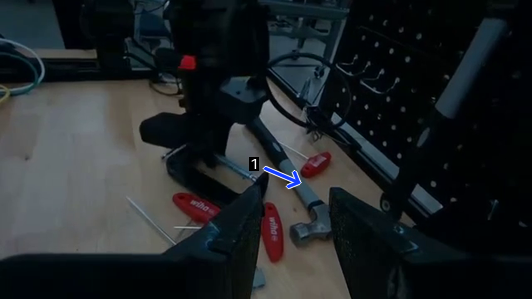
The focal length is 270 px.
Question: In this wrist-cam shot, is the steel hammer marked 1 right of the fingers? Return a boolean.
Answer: True

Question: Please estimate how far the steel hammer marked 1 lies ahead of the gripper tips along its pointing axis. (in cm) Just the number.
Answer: 25.5

